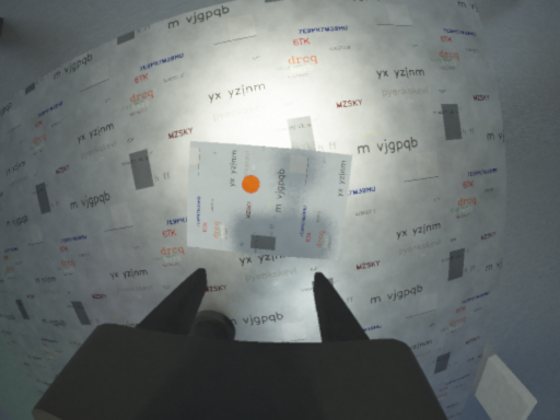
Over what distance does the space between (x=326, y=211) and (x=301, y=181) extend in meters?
0.057

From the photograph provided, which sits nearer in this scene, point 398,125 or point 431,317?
point 398,125

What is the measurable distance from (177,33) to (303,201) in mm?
344

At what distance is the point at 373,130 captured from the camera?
15.81 inches

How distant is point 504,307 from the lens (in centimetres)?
124.6

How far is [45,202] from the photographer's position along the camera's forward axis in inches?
16.84

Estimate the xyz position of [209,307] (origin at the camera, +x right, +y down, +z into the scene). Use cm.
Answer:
(-12.7, 17.7, 46.7)

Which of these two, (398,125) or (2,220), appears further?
(2,220)

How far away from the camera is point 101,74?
1.242ft

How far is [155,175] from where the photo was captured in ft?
1.370

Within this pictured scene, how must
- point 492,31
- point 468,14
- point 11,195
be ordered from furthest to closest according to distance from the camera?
1. point 492,31
2. point 11,195
3. point 468,14

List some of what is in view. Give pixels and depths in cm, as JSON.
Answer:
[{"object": "book", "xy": [279, 206], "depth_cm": 39.2}, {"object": "coin", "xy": [251, 184], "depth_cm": 38.4}]

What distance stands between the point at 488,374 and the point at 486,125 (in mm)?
1916

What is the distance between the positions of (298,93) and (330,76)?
5.9cm

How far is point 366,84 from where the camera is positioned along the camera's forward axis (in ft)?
1.267

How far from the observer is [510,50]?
0.934 m

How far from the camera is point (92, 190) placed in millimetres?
423

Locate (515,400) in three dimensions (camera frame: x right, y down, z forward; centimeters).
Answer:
(144.4, 117.0, 95.2)
